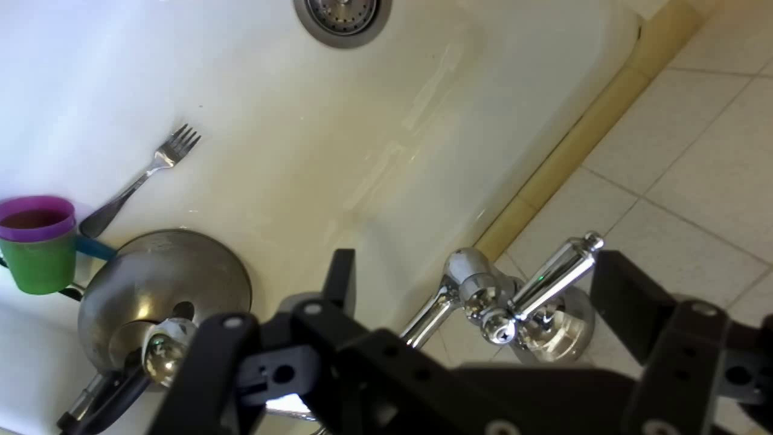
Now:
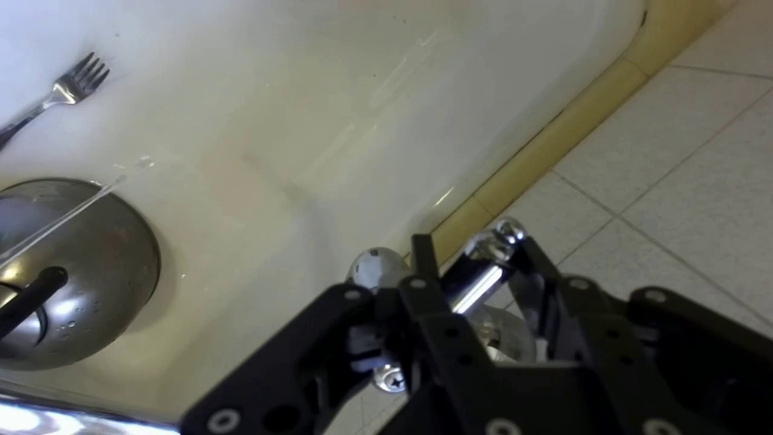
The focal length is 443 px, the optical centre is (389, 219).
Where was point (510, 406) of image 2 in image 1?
on the gripper
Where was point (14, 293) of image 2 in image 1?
[153, 326]
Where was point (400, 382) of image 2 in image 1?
[508, 335]
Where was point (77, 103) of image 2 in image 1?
[174, 165]
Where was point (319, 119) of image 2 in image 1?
[371, 148]
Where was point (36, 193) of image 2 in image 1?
[151, 244]
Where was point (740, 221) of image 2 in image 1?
[735, 190]
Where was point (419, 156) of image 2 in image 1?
[463, 168]
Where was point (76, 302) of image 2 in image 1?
hidden
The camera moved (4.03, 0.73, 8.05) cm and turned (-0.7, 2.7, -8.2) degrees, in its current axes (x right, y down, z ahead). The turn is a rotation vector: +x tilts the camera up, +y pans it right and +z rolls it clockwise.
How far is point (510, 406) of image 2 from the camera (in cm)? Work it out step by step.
Match in image 1: it moves with the camera, so can't triangulate
Estimated depth: about 7.4 cm
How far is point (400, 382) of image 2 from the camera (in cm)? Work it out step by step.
Match in image 1: (508, 335)
Lens distortion: small
Without the rotation = (508, 335) rotated by (0.7, -2.7, 8.2) degrees = (469, 342)
Shift in x = 469 - 400 = 69 px
Pixels from centre = 469 - 389 = 80 px
Depth = (focal length * move right - pixels from centre * move ahead) / shift = (443 * 4.03 - 80 * 8.05) / 69 = (1785.29 - 644) / 69 = 1141.29 / 69 = 16.5 cm
